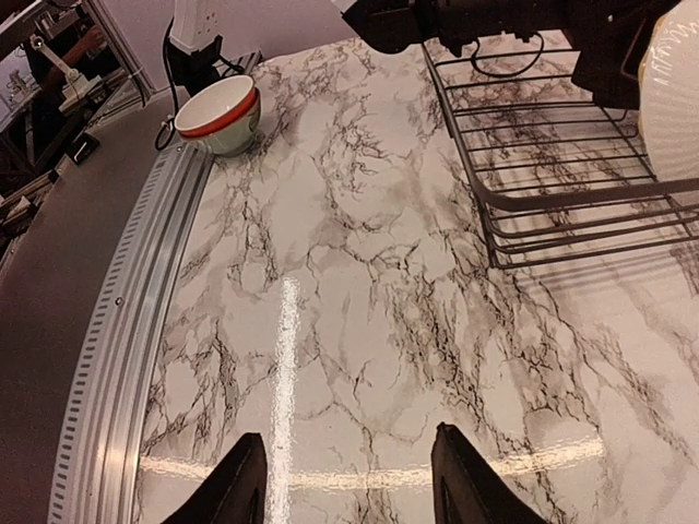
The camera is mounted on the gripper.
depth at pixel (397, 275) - 30.7 cm
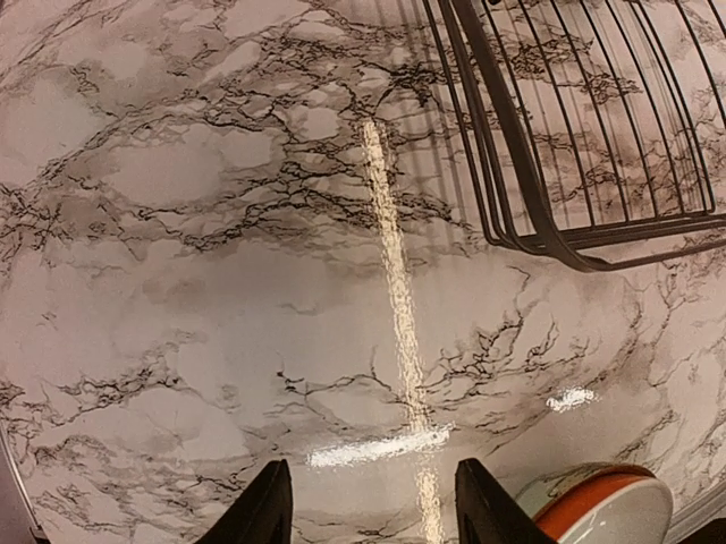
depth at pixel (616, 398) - 22.8 cm
